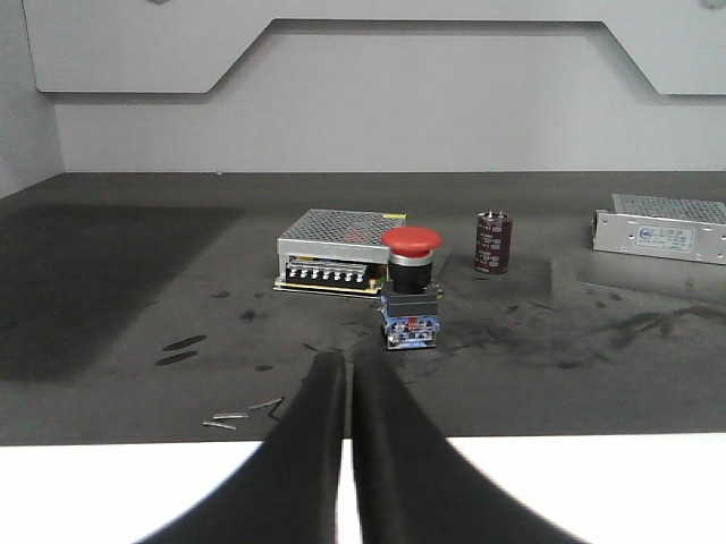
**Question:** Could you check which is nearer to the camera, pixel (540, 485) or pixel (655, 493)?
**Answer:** pixel (655, 493)

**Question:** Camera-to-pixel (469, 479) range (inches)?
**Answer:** about 2.5 inches

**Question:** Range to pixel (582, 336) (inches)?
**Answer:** about 15.9 inches

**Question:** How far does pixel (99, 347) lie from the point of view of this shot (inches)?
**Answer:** about 14.8 inches

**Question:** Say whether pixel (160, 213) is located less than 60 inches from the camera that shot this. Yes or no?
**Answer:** yes

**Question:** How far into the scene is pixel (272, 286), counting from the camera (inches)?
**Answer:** about 19.1 inches

